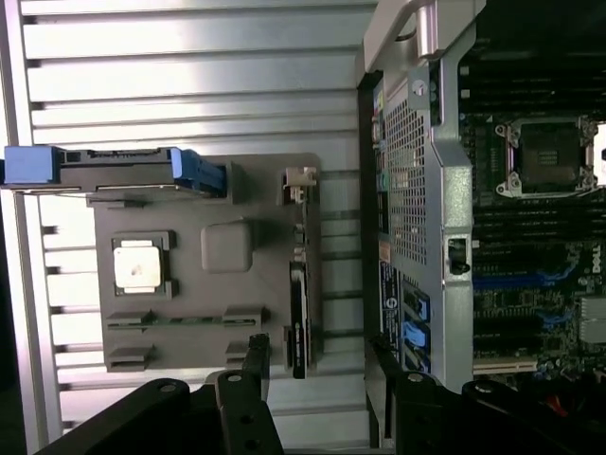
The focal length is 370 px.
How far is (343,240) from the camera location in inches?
14.68

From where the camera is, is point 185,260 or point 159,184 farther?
point 185,260

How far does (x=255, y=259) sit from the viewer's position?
366 mm

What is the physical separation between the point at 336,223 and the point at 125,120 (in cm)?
23.0

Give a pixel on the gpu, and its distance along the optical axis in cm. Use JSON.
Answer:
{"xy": [298, 289], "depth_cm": 29.2}

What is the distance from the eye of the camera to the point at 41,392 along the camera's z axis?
0.379m

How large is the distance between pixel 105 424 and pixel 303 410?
0.338m

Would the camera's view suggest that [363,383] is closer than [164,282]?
No

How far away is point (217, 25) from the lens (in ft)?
1.168

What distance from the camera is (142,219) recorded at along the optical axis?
359 mm

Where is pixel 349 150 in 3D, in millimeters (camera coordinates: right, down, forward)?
(47, -80, 366)

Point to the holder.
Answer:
(202, 198)

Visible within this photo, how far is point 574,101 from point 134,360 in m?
0.478

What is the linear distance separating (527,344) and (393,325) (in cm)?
13.5

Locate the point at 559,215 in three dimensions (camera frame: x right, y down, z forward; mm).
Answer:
(246, -16, 354)

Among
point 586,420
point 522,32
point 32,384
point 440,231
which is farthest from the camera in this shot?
point 32,384

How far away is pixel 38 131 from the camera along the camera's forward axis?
361mm

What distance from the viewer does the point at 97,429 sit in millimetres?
77

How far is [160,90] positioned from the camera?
0.360 m
